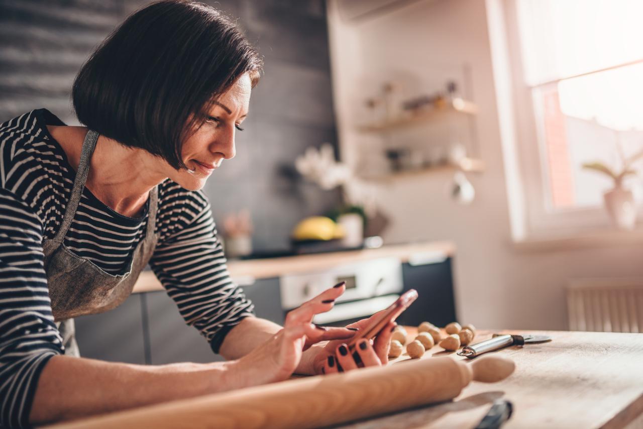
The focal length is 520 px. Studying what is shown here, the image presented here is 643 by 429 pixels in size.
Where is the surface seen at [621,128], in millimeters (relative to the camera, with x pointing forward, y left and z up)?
(2678, -1549, 445)

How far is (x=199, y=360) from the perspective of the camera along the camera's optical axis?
1843mm

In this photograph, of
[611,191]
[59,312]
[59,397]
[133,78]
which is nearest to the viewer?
[59,397]

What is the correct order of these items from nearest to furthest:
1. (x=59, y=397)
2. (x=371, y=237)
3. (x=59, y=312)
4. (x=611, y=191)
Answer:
(x=59, y=397), (x=59, y=312), (x=611, y=191), (x=371, y=237)

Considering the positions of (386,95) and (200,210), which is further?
(386,95)

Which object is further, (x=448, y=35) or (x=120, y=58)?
(x=448, y=35)

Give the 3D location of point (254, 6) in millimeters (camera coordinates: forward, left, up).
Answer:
(3010, 386, 1205)

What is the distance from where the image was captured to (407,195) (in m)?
3.36

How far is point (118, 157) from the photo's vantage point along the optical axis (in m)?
0.92

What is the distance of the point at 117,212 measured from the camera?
975 millimetres

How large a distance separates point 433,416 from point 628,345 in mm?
429

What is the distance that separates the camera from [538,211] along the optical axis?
9.68ft

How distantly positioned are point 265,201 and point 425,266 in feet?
3.12

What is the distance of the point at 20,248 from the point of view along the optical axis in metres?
0.69

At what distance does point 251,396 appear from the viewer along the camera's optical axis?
52 centimetres

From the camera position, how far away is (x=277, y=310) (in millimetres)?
2107

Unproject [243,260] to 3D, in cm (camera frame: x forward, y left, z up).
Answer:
(216, 32, -19)

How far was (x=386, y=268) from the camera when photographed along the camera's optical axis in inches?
102

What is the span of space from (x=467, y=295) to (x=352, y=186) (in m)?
1.00

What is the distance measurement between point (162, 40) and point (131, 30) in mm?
59

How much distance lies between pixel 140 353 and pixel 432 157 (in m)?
2.05

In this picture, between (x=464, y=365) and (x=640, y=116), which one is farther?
(x=640, y=116)

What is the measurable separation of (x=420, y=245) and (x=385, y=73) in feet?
4.24
